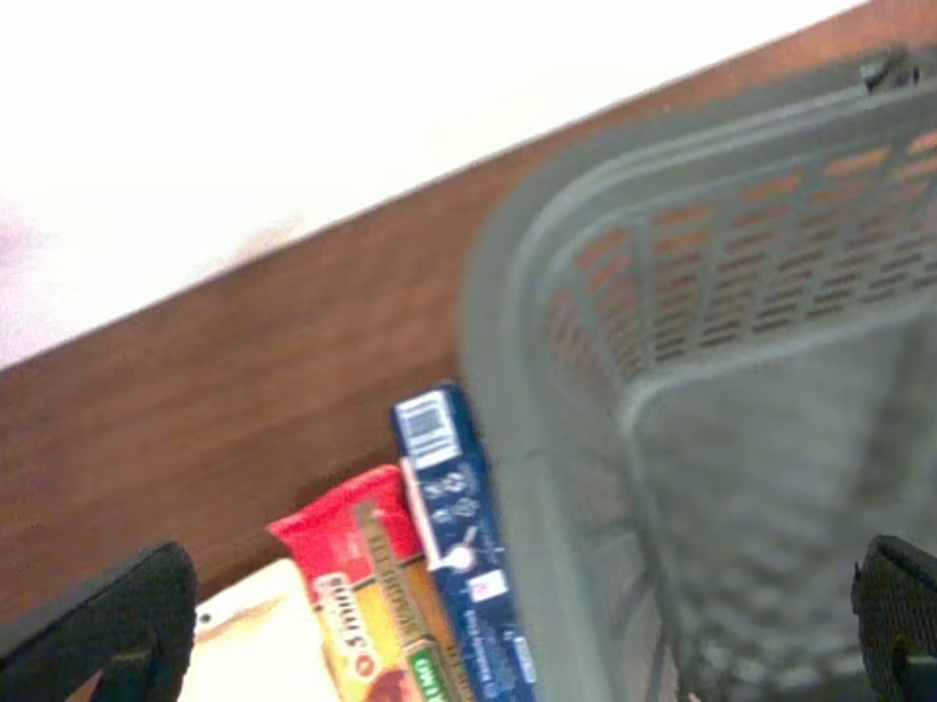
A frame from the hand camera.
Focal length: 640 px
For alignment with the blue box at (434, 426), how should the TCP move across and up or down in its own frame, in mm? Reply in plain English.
The alignment correction needed for the blue box at (434, 426) in the end effector's frame is 73mm to the left and 155mm down.
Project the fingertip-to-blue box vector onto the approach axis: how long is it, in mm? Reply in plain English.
Measured along the approach axis, the fingertips are short of the blue box by 282mm.
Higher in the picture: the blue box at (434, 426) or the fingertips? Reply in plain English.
The blue box at (434, 426) is higher in the picture.
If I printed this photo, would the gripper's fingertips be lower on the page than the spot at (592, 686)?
No.
